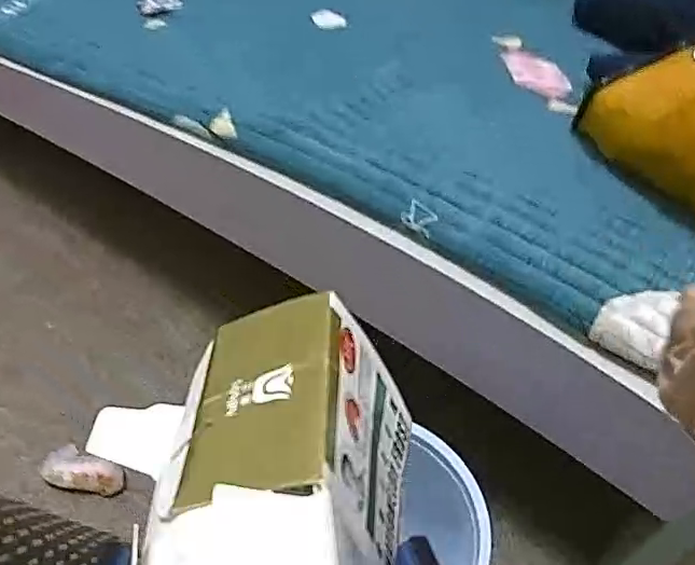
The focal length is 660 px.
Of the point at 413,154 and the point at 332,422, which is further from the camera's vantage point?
the point at 413,154

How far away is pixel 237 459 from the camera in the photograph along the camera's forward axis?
0.104m

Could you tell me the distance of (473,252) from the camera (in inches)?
20.72

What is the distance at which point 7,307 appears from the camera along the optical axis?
1012 mm

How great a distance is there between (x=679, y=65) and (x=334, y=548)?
1.813 feet

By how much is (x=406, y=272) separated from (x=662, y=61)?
0.300 m

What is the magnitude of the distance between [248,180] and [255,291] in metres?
0.412

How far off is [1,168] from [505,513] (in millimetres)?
1165

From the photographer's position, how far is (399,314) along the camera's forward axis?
618 millimetres

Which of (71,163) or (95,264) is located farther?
(71,163)

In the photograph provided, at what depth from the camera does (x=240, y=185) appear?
650 millimetres

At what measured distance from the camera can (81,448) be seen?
2.787 ft

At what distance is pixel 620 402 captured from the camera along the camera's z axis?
0.484 m

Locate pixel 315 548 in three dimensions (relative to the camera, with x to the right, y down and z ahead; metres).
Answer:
(-0.004, 0.036, 0.086)

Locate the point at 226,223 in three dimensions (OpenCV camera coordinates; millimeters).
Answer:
(-130, -65, 716)

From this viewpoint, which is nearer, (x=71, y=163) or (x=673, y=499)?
(x=673, y=499)

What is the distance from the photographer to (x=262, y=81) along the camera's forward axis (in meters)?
0.673

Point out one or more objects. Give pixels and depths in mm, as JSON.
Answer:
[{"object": "opened white-and-olive cardboard carton", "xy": [285, 491], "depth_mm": 95}]
